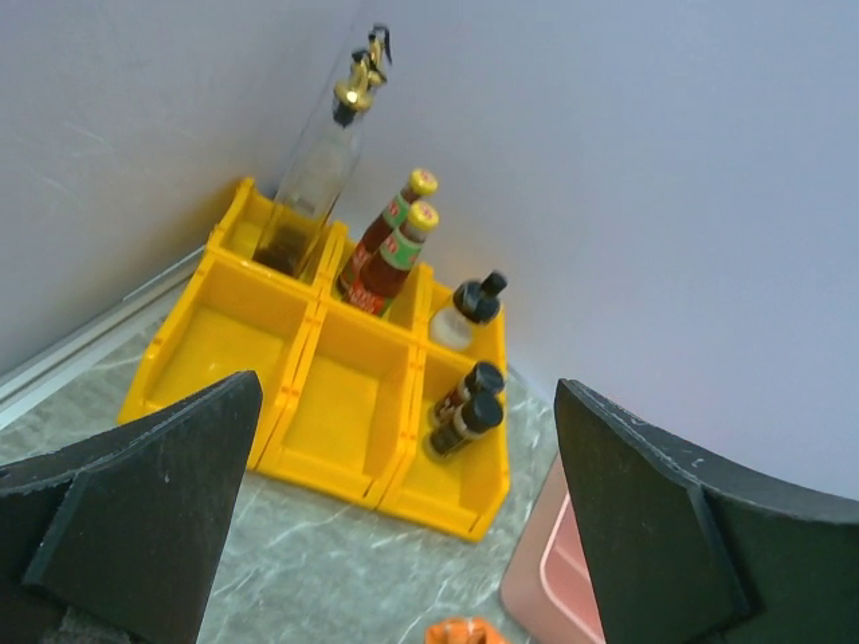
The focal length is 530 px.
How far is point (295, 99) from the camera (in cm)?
58.7
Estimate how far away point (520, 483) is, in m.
0.657
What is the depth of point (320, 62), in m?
0.578
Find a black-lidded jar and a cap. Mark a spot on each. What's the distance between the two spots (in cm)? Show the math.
Black-lidded jar: at (481, 415), depth ≈ 54.0 cm
Cap: at (422, 213), depth ≈ 53.3 cm
Gap in the image plane ≈ 21.4 cm
Depth gap = 54.0 − 53.3 = 0.7 cm
Straight-line distance = √(gap in the image plane² + depth gap²) = √(21.4² + 0.7²) = 21.4 cm
